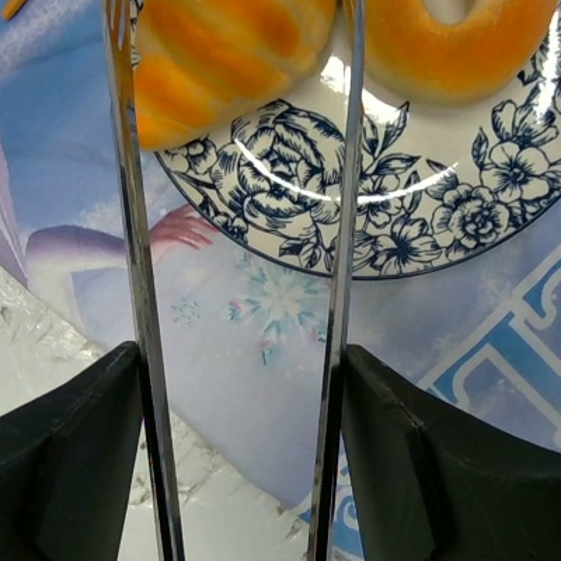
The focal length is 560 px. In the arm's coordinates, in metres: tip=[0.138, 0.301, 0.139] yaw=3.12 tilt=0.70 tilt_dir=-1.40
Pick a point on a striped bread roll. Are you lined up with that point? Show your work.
Striped bread roll: at (230, 20)
Where the gripper would land if lowered straight down: (286, 273)
Gap right in the picture ≈ -0.015 m
Gap up in the picture ≈ 0.104 m
Picture right, in the arm's axes = (cos(yaw), sin(yaw)) = (cos(3.12), sin(3.12)) = (-1.000, 0.022)
Picture up, in the arm's axes = (-sin(yaw), cos(yaw)) = (-0.022, -1.000)
Move = gap right · picture right + gap up · picture up = -0.015 · (-1.000, 0.022) + 0.104 · (-0.022, -1.000) = (0.013, -0.104) m
New position = tip + move = (0.138, 0.301) + (0.013, -0.104) = (0.151, 0.197) m
Length of the move = √(0.013² + (-0.104)²) = 0.105 m
Lined up (within 0.02 m)? 0.105 ≥ 0.02, so no
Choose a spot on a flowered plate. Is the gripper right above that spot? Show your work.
Flowered plate: at (455, 223)
Where the gripper would land if lowered straight down: (286, 273)
Gap right in the picture ≈ 0.077 m
Gap up in the picture ≈ 0.027 m
Picture right, in the arm's axes = (cos(yaw), sin(yaw)) = (cos(3.12), sin(3.12)) = (-1.000, 0.022)
Picture up, in the arm's axes = (-sin(yaw), cos(yaw)) = (-0.022, -1.000)
Move = gap right · picture right + gap up · picture up = 0.077 · (-1.000, 0.022) + 0.027 · (-0.022, -1.000) = (-0.078, -0.025) m
New position = tip + move = (0.138, 0.301) + (-0.078, -0.025) = (0.060, 0.276) m
Length of the move = √((-0.078)² + (-0.025)²) = 0.082 m
Lined up (within 0.02 m)? 0.082 ≥ 0.02, so no
